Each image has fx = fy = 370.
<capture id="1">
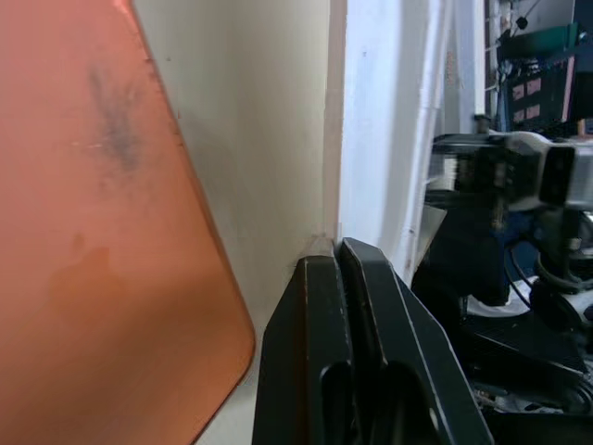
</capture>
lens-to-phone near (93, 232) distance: 9.2 cm
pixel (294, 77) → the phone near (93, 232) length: 10.3 cm
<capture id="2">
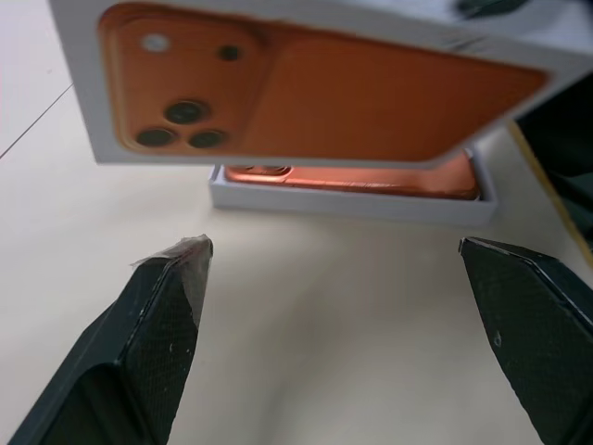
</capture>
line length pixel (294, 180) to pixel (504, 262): 14.6 cm
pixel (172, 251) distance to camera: 8.5 cm
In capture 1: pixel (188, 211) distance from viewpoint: 11.6 cm
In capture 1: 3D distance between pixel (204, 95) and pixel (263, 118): 3.1 cm
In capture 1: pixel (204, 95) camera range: 12.1 cm
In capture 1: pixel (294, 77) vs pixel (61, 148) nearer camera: pixel (61, 148)
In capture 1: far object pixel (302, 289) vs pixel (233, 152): pixel (233, 152)
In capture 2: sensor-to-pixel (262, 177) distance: 21.7 cm
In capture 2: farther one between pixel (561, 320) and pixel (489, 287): pixel (489, 287)
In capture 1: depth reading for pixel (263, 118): 14.6 cm
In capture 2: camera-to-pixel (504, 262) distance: 8.1 cm
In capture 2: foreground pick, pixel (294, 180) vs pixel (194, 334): pixel (194, 334)
